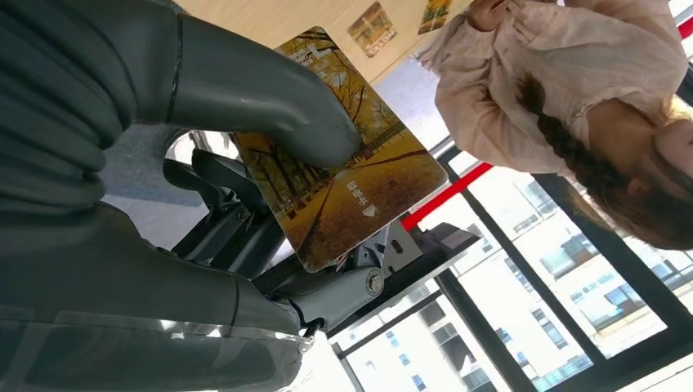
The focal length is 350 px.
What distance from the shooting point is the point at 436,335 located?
121.22 inches

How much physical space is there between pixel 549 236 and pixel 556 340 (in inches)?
33.08

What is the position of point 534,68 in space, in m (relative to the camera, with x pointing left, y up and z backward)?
(-0.384, 0.269, -0.708)

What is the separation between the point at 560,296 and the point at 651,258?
697mm

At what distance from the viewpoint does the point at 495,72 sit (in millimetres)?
770

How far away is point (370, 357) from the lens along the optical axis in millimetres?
3233

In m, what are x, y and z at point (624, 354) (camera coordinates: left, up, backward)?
(-2.075, -1.140, -2.589)

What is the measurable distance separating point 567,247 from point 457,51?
2734 mm

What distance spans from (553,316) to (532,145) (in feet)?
8.85

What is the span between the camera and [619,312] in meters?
2.66

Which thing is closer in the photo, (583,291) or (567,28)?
(567,28)

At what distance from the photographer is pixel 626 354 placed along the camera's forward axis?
258.4cm

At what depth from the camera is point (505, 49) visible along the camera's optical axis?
2.449 feet

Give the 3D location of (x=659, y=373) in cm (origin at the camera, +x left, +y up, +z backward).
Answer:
(-223.4, -123.3, -249.0)

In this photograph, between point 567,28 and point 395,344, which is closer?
point 567,28

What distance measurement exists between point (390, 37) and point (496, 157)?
43.2cm

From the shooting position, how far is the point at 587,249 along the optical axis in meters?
2.84

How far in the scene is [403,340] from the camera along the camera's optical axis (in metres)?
3.17

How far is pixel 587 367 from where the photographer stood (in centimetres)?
266.9

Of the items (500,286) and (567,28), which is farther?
(500,286)

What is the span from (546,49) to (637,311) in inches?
112.82
